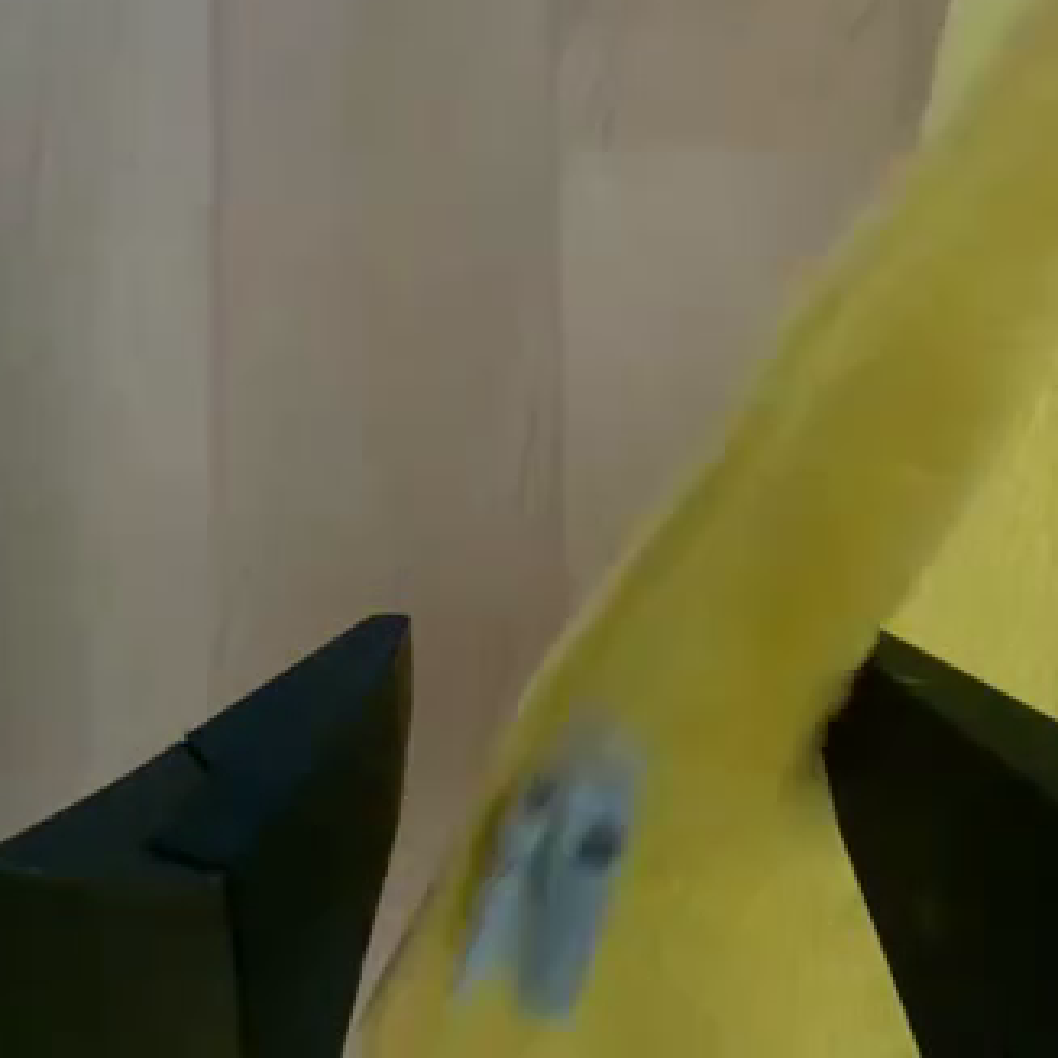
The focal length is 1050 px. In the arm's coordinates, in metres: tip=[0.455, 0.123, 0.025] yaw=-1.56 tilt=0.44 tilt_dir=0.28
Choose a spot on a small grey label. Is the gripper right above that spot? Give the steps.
Small grey label: pixel (567, 846)
Going straight down, the gripper lands at: (632, 647)
Gap right in the picture ≈ -0.007 m
Gap up in the picture ≈ -0.024 m
Picture right, in the arm's axes = (cos(yaw), sin(yaw)) = (cos(-1.56), sin(-1.56)) = (0.011, -1.000)
Picture up, in the arm's axes = (-sin(yaw), cos(yaw)) = (1.000, 0.011)
Move = gap right × picture right + gap up × picture up = -0.007 × (0.011, -1.000) + (-0.024) × (1.000, 0.011) = (-0.024, 0.007) m
Target = tip + move = (0.455, 0.123) + (-0.024, 0.007) = (0.431, 0.130) m
Distance to move = √((-0.024)² + 0.007²) = 0.025 m
Lined up (within 0.02 m)? 0.025 ≥ 0.02, so no
